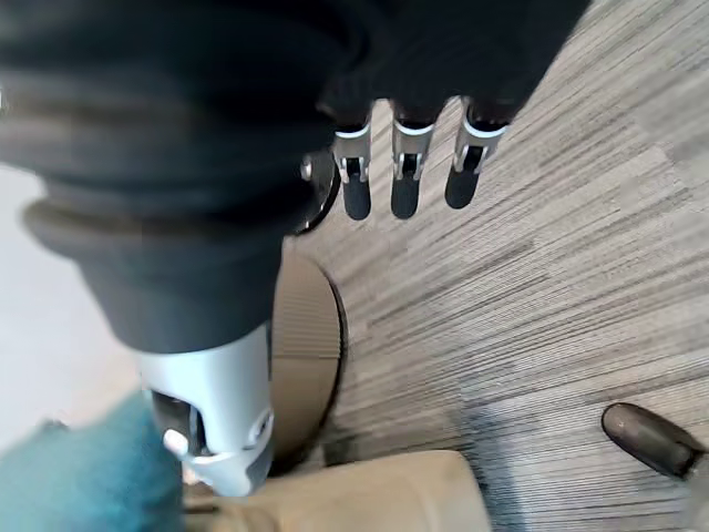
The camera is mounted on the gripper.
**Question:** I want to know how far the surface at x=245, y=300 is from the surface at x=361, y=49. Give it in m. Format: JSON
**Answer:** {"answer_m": 0.049}

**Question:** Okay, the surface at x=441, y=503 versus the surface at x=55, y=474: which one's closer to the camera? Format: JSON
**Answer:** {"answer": "surface at x=55, y=474"}

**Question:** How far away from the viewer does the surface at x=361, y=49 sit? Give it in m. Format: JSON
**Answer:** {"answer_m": 0.060}

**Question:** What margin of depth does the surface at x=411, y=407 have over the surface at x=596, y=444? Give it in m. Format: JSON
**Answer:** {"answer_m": 0.200}

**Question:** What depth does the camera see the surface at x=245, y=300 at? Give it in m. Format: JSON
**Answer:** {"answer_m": 0.065}

